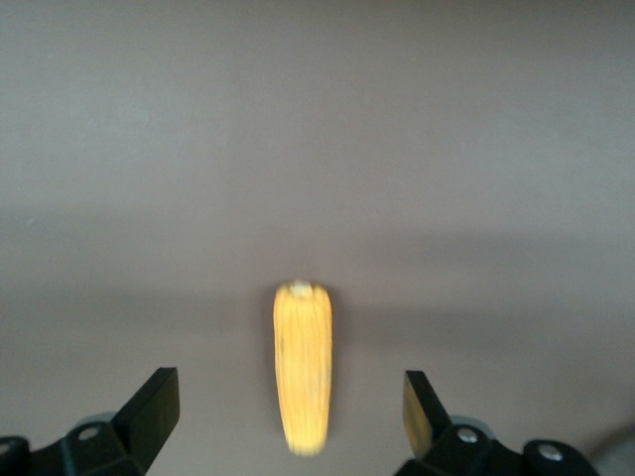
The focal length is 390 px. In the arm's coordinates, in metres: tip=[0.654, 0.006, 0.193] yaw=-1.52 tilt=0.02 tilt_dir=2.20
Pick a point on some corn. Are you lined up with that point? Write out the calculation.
Corn: pixel (303, 317)
Going straight down, the gripper lands at: (309, 277)
Error right in the image ~ -0.005 m
Error up in the image ~ -0.026 m
Image right, in the arm's axes = (cos(yaw), sin(yaw)) = (cos(-1.52), sin(-1.52)) = (0.051, -0.999)
Image up, in the arm's axes = (-sin(yaw), cos(yaw)) = (0.999, 0.051)
Move = error right * image right + error up * image up = -0.005 * (0.051, -0.999) + (-0.026) * (0.999, 0.051) = (-0.026, 0.004) m
Target = tip + move = (0.654, 0.006) + (-0.026, 0.004) = (0.628, 0.010) m
Length of the move = sqrt((-0.026)**2 + 0.004**2) = 0.026 m
Lined up (within 0.02 m)? 0.026 >= 0.02, so no
